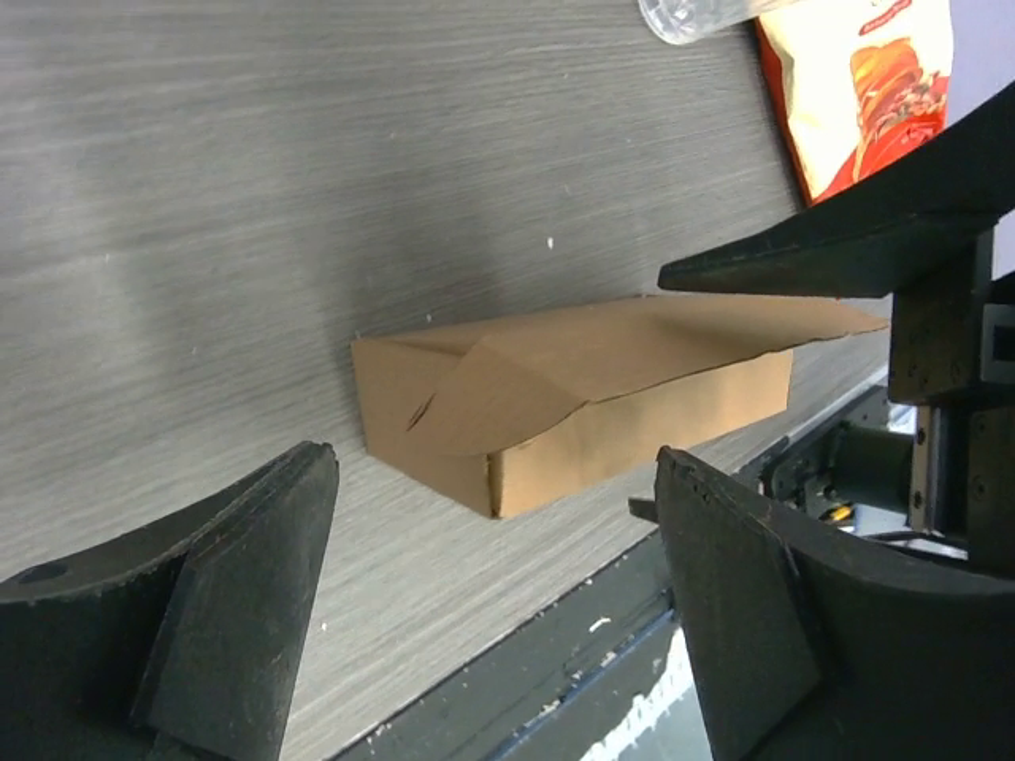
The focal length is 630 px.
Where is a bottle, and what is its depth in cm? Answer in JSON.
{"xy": [677, 22], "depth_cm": 33.6}
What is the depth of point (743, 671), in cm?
9.9
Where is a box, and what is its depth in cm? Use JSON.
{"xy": [509, 413], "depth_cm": 16.0}
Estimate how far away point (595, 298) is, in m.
0.341
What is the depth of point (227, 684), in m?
0.093
